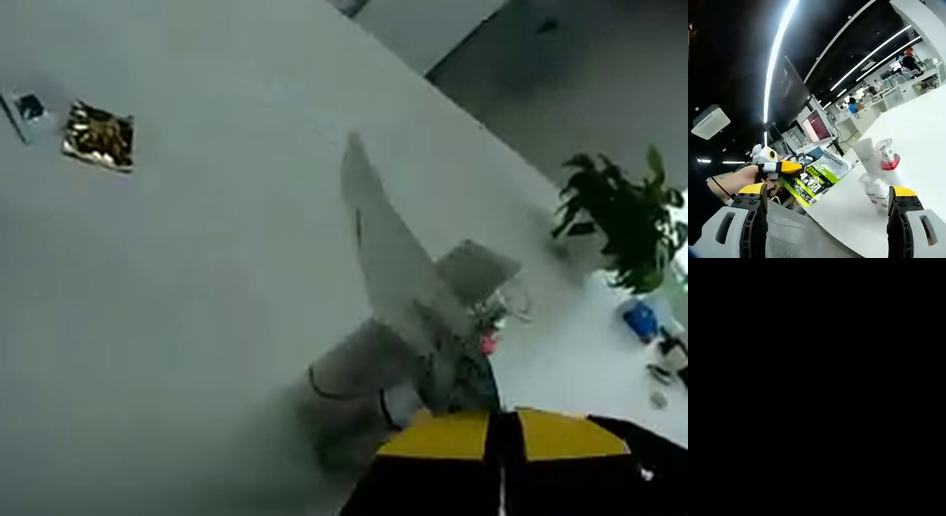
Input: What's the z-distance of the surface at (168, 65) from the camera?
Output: From where the picture was taken, the surface at (168, 65) is about 47.3 cm away.
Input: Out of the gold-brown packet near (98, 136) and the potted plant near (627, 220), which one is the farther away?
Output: Of the gold-brown packet near (98, 136) and the potted plant near (627, 220), the one farther from the camera is the potted plant.
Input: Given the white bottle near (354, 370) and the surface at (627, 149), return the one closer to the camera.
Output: Checking the white bottle near (354, 370) against the surface at (627, 149), the one with less depth is the white bottle near (354, 370).
